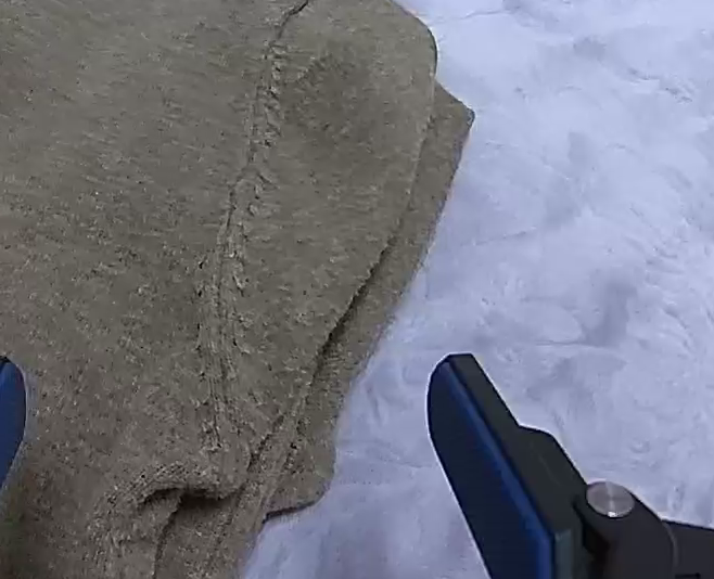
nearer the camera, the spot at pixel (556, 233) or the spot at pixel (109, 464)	spot at pixel (109, 464)
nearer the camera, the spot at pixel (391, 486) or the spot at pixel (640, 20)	spot at pixel (391, 486)
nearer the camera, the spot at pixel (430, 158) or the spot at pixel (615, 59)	spot at pixel (430, 158)
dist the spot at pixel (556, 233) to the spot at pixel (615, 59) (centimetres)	12.0
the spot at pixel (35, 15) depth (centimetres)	20.1
